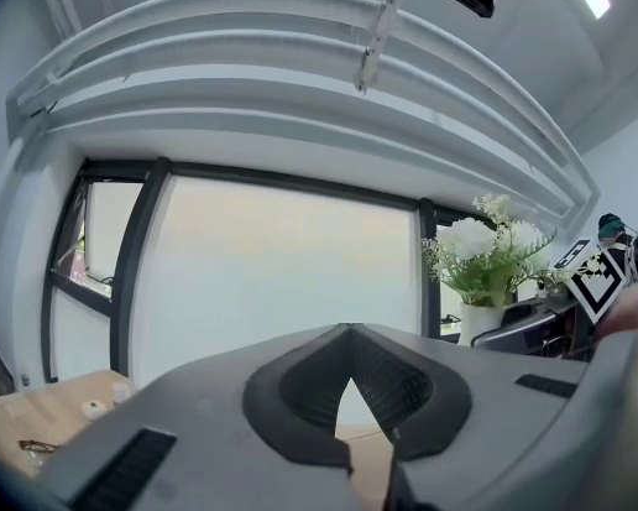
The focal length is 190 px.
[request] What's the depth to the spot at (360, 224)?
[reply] Approx. 1.023 m
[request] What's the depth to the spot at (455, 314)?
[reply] Approx. 1.235 m
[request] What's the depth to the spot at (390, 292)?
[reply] Approx. 0.972 m
